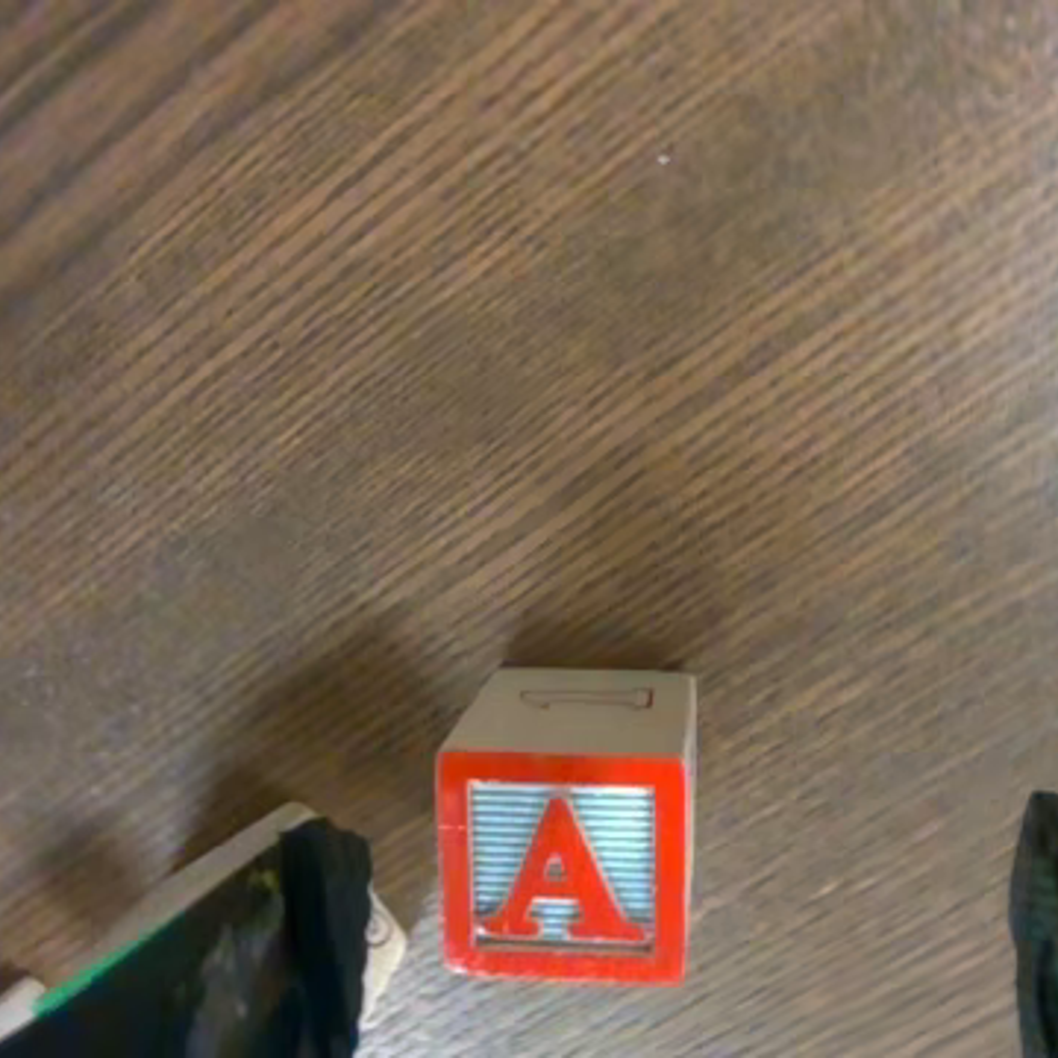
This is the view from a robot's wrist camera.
> The block at <568, 753> less wide than 0.8 inches?
1: No 2: Yes
1
